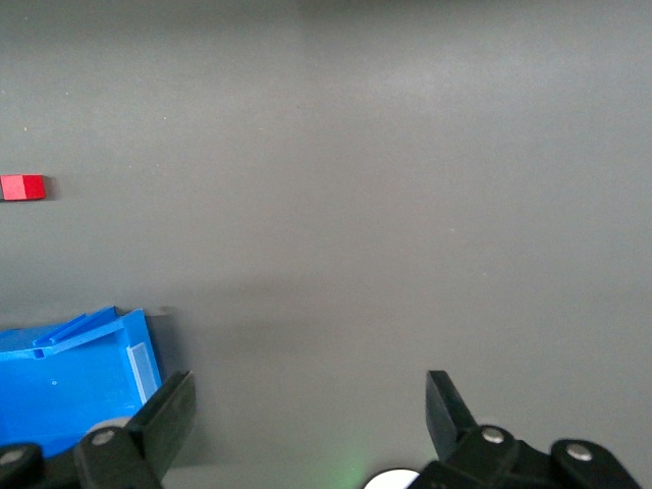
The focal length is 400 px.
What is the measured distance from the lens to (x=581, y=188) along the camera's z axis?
0.566 metres

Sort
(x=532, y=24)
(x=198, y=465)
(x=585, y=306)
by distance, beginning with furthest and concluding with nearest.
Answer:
(x=198, y=465) → (x=585, y=306) → (x=532, y=24)

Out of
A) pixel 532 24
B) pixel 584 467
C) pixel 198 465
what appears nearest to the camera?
pixel 584 467

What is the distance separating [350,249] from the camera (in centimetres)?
60.5

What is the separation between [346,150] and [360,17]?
0.176 meters

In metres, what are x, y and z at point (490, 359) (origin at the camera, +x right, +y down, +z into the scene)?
(0.262, 0.183, 0.634)

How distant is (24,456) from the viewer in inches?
3.78

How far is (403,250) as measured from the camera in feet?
1.971

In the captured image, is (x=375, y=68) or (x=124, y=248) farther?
(x=124, y=248)

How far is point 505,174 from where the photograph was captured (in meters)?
0.567

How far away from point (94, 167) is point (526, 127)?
25.16 inches

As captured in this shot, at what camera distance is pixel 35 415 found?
69.5 cm

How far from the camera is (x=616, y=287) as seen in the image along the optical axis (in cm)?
59.6

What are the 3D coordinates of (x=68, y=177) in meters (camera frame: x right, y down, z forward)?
(-0.401, -0.105, 0.602)

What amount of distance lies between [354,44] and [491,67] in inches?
7.52

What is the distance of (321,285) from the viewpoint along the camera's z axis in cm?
62.1

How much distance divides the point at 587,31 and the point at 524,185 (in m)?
0.213

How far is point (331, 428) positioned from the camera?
0.680 metres

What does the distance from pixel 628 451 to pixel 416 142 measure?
63.2cm

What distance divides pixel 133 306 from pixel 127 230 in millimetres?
127

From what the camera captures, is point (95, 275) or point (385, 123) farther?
point (95, 275)

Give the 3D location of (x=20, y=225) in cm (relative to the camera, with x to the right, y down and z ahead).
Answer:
(-49.3, -3.3, 62.5)
